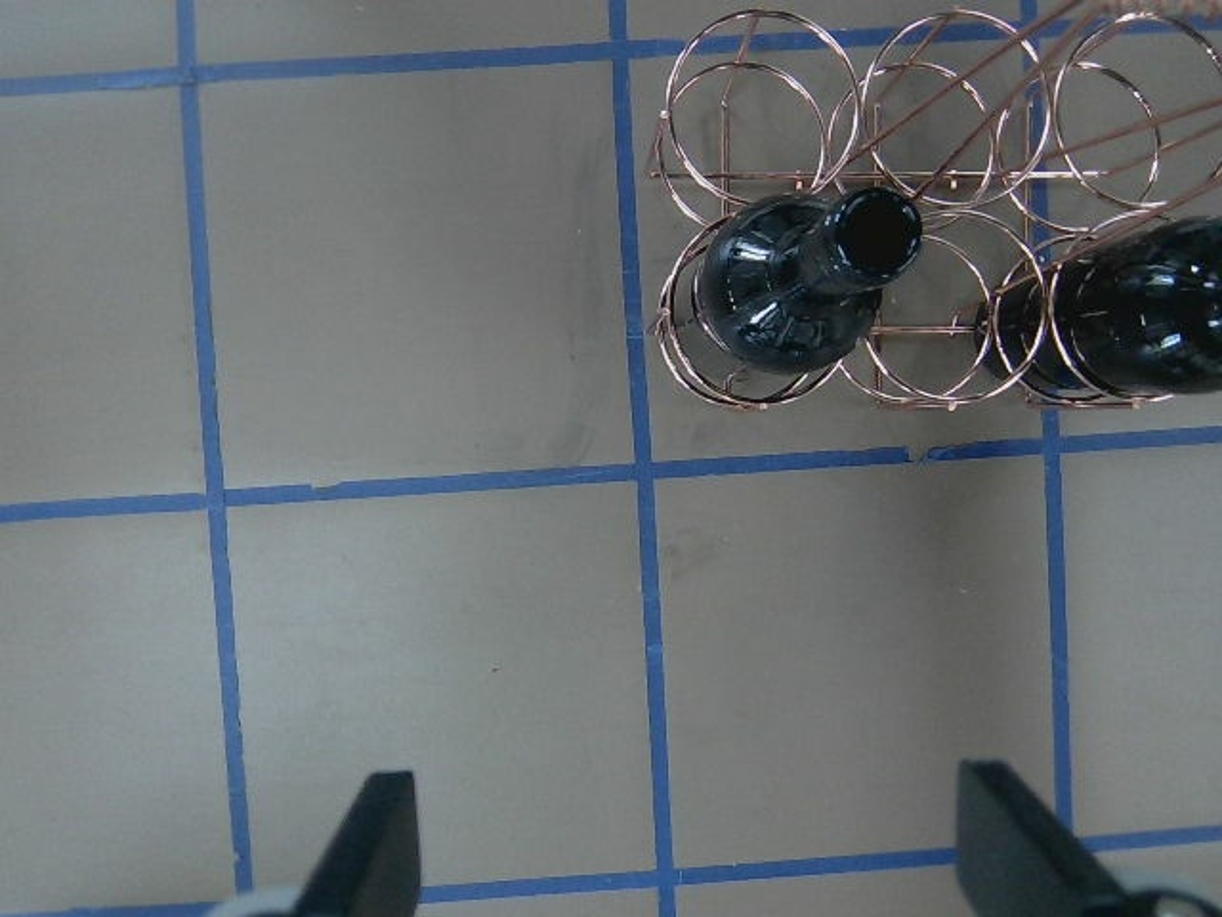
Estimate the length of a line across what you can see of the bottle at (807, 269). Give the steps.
Actual size ≈ 6.8 cm
Edge pixels: (730, 218), (876, 314)
Size in pixels = √((876 - 730)² + (314 - 218)²) = 175 px
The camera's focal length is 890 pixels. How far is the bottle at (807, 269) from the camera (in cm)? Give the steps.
Distance from the camera = focal length × actual size / size in pixels = 890 × 6.8 / 175 = 34.6 cm
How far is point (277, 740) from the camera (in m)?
0.511
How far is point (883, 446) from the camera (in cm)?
51.2
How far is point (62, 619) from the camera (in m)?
0.505
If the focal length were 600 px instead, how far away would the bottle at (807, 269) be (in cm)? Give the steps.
Distance from the camera = focal length × actual size / size in pixels = 600 × 6.8 / 175 = 23.3 cm
